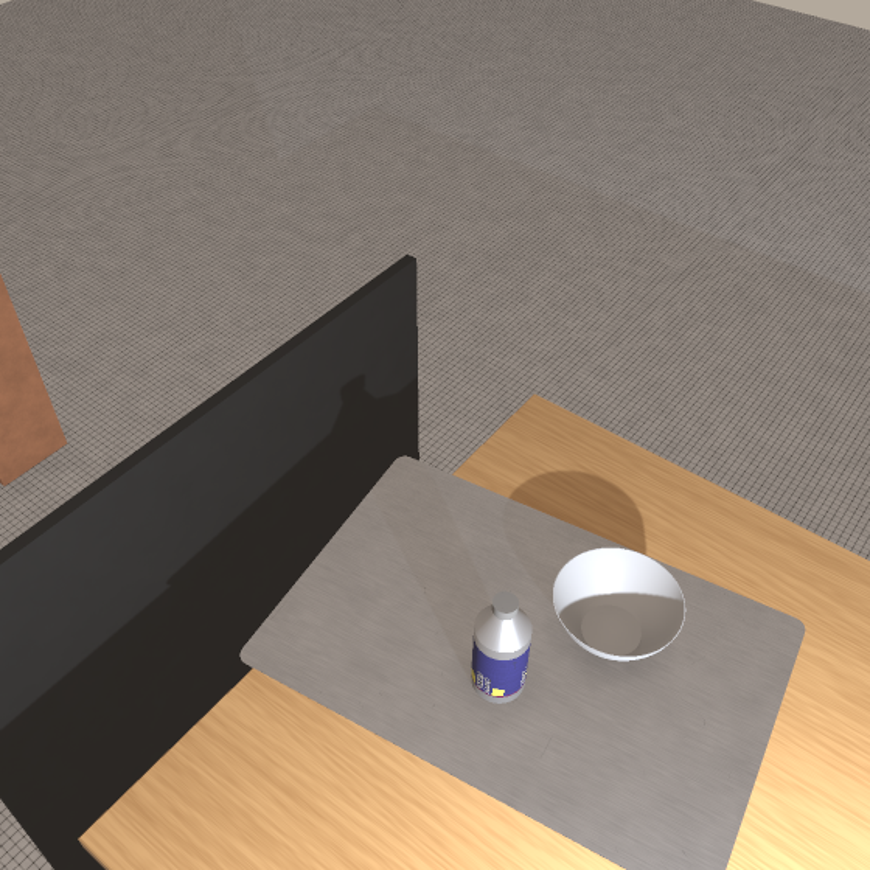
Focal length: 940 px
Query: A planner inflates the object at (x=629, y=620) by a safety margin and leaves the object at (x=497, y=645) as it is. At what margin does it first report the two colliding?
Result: 5.0cm
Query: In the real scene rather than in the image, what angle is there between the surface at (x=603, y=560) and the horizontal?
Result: 65°
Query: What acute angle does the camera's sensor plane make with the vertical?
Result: 45°
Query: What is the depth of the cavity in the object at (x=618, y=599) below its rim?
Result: 6.9cm
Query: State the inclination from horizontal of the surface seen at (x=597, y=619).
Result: 0°
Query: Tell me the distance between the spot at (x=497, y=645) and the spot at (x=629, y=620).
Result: 24.8cm
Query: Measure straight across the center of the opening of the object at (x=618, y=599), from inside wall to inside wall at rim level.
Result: 16.3cm
